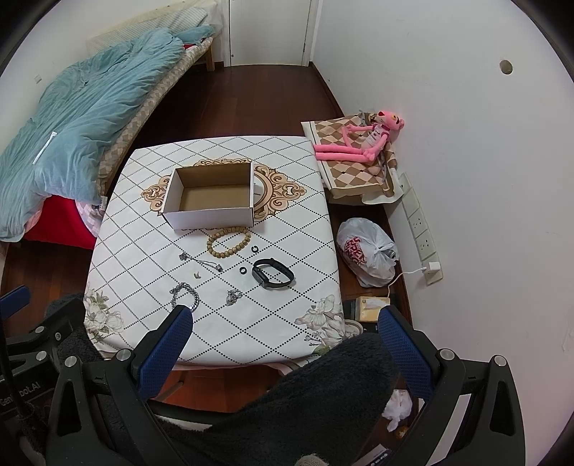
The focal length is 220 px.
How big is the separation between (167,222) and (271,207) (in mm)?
228

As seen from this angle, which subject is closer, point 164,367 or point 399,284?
point 164,367

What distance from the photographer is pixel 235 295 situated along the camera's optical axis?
39.2 centimetres

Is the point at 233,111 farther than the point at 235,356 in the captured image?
Yes

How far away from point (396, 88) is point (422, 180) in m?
0.435

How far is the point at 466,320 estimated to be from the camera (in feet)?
1.518

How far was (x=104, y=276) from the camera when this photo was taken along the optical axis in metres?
0.376

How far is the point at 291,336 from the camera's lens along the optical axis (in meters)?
0.370

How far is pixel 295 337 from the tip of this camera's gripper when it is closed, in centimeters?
27.4

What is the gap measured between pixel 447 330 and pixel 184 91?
8.010 feet

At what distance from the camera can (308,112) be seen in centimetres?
142.4

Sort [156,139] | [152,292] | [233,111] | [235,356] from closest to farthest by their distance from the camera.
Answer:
[235,356]
[152,292]
[156,139]
[233,111]

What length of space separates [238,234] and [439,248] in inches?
24.86

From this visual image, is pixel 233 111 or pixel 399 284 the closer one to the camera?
pixel 399 284

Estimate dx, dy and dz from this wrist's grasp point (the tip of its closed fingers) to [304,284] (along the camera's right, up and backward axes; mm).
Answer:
(34, -41, -285)

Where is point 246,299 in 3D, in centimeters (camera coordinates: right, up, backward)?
(-7.1, -10.3, -39.3)

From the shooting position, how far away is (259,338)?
1.196ft

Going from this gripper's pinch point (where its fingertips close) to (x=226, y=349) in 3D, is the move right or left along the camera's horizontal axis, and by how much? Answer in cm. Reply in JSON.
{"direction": "left", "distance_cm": 10.5}

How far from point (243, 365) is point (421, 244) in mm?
705

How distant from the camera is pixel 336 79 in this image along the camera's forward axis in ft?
4.328

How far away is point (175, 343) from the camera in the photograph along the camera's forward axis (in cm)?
8.6

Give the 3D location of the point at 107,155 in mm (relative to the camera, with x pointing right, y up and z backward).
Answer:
(-619, 307, -537)

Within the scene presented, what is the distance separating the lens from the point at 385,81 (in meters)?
0.743

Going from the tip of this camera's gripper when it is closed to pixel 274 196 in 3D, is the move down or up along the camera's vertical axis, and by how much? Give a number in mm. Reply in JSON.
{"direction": "up", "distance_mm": 143}

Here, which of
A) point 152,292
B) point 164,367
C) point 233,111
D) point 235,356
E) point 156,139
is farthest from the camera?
point 233,111

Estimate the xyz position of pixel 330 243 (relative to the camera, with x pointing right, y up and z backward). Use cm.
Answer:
(9.5, 0.0, -45.6)

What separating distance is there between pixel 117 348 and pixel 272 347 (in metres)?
0.328
